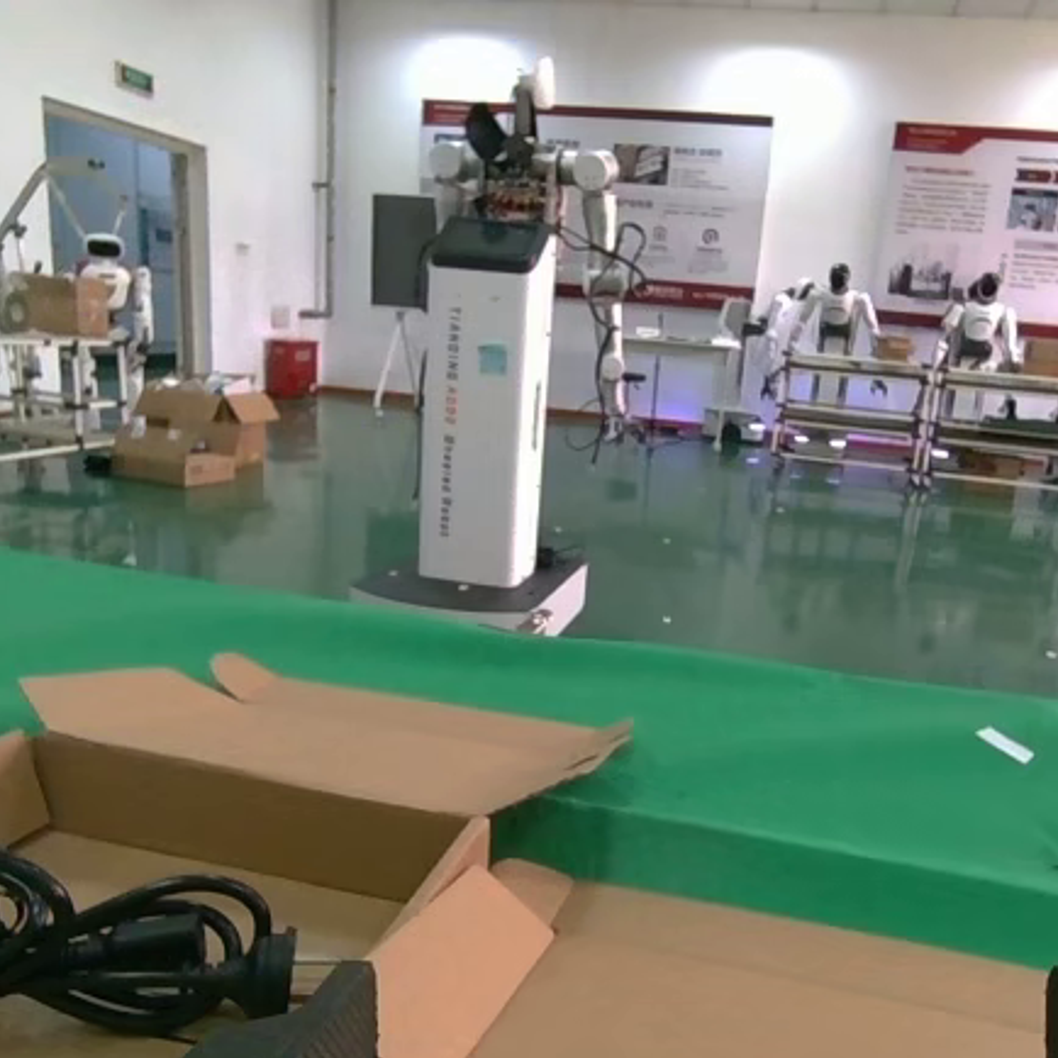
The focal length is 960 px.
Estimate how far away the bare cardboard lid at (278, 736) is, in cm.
52.9
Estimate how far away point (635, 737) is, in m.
0.643
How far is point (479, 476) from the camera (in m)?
2.596
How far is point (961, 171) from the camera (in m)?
5.906
